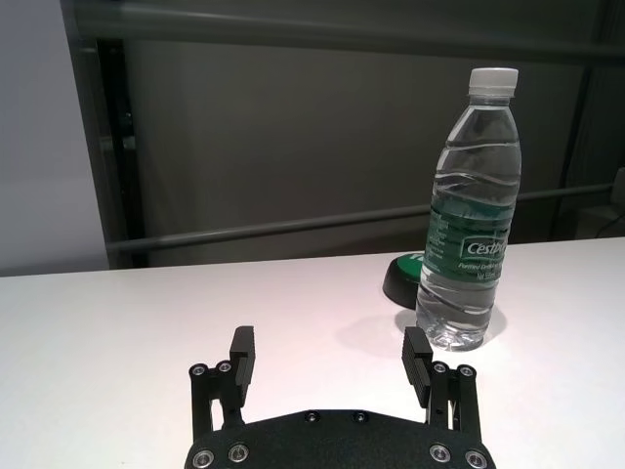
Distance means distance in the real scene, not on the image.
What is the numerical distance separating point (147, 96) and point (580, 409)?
805mm

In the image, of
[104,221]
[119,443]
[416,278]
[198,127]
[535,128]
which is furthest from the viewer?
[535,128]

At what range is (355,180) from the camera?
980 millimetres

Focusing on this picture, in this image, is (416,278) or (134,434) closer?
(134,434)

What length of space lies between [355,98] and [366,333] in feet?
2.295

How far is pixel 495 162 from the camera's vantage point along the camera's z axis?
0.265 meters

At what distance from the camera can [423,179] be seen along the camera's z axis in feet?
3.463

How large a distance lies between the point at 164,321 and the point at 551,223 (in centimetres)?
140.5

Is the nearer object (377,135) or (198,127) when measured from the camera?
(198,127)

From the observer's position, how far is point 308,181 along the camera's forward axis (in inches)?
36.75

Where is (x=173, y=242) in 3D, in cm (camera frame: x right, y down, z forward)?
(-23.6, 1.5, 66.2)

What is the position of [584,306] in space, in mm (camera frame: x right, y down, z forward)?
(282, 74, 389)

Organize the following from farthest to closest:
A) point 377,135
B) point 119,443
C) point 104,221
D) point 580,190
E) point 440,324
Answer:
1. point 580,190
2. point 377,135
3. point 104,221
4. point 440,324
5. point 119,443

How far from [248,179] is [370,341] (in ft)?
2.039

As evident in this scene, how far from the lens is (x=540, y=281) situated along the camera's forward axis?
440mm

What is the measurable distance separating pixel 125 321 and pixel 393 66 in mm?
824

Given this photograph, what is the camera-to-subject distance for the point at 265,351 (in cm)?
31.5

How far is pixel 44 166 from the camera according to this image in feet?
1.367

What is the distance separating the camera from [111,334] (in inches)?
13.07

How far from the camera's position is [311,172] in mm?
928

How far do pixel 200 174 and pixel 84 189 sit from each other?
40.8 cm

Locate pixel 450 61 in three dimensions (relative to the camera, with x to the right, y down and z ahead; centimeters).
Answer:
(35.7, -43.7, 96.2)

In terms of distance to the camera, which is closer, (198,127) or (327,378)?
(327,378)
